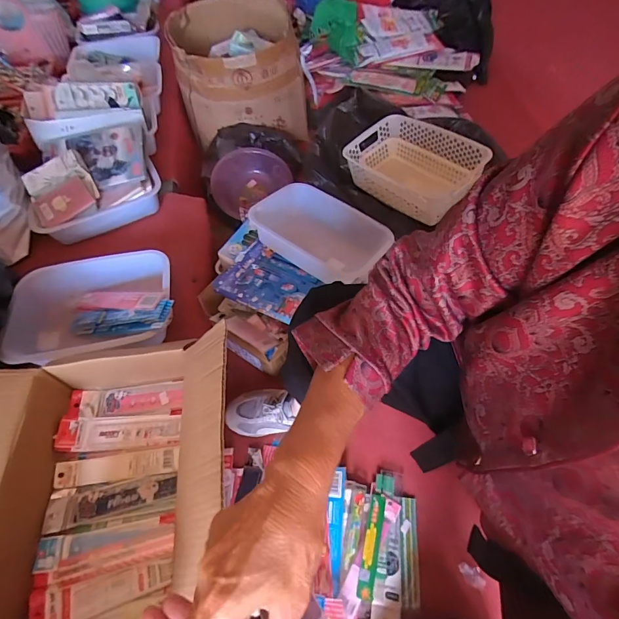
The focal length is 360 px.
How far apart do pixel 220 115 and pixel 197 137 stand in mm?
141

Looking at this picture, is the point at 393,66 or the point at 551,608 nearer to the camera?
the point at 551,608

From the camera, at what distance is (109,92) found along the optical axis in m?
0.95

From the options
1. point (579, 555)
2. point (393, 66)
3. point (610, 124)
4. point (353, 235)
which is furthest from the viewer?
point (393, 66)

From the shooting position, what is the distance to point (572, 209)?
18.3cm

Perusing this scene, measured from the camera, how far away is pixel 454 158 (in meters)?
0.87

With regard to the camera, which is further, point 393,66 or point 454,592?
point 393,66

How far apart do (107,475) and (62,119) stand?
0.85 m

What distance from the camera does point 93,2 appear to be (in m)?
1.53

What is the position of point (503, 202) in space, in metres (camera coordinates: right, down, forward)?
(0.125, -0.069, 0.234)

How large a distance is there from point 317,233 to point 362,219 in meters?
0.11

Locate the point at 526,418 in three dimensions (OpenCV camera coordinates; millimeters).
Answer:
(147, 74, 246)

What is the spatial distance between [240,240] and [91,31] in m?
1.08

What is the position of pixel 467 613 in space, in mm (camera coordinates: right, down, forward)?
(261, 502, 600)

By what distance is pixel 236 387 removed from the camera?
0.86m

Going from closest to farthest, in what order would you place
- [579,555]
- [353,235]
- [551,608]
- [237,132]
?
[579,555]
[551,608]
[353,235]
[237,132]

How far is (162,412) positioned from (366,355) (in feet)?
1.46

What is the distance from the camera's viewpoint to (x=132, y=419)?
59.4cm

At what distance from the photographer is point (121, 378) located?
604 mm

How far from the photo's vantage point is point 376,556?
0.64m

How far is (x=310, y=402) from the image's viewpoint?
0.28 meters

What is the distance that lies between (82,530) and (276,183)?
100.0cm

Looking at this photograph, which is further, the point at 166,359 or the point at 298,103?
the point at 298,103
